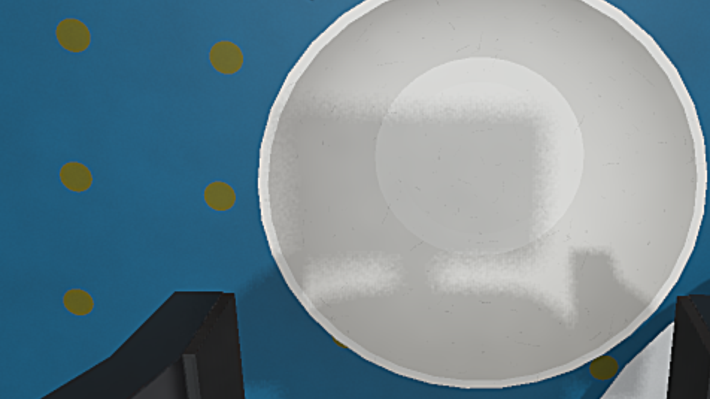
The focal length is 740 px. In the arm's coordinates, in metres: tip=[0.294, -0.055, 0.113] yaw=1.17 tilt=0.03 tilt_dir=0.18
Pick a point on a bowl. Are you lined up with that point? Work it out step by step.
Bowl: pixel (482, 178)
Spot straight below the gripper: (456, 148)
Error right in the picture ≈ 0.009 m
Error up in the picture ≈ -0.011 m
Picture right, in the arm's axes = (cos(yaw), sin(yaw)) = (cos(1.17), sin(1.17)) = (0.390, 0.921)
Picture up, in the arm's axes = (-sin(yaw), cos(yaw)) = (-0.921, 0.390)
Move = error right × picture right + error up × picture up = 0.009 × (0.390, 0.921) + (-0.011) × (-0.921, 0.390) = (0.014, 0.004) m
New position = tip + move = (0.294, -0.055) + (0.014, 0.004) = (0.308, -0.051) m
Length of the move = √(0.014² + 0.004²) = 0.015 m
Lined up (within 0.02 m)? 0.015 < 0.02, so yes
